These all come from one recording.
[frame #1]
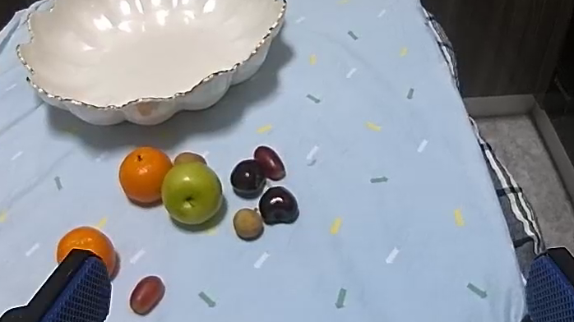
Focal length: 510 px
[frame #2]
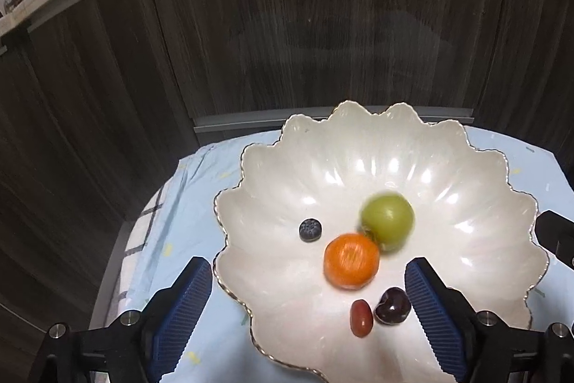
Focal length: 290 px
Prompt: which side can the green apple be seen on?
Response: Right.

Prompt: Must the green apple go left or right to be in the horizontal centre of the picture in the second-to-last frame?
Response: Right.

